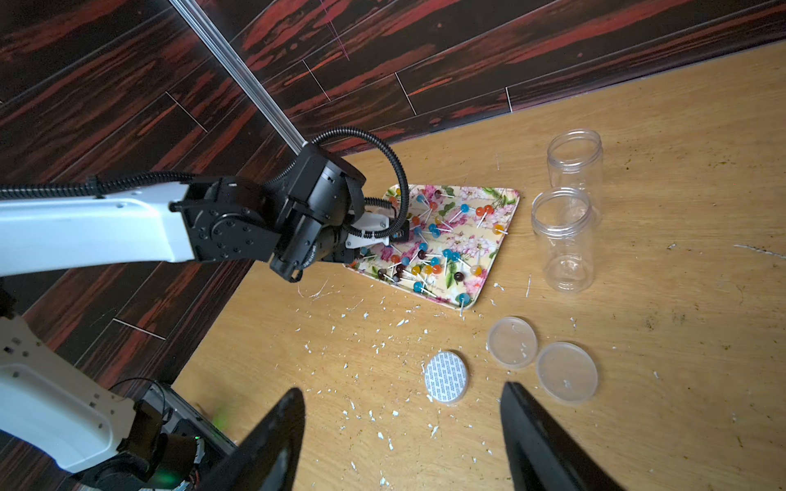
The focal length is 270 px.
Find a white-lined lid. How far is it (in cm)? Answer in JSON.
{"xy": [446, 376], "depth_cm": 33.3}
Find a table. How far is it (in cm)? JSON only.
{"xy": [680, 340], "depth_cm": 25.9}
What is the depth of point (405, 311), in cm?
42.8
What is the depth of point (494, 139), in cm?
56.4
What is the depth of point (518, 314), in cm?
34.5
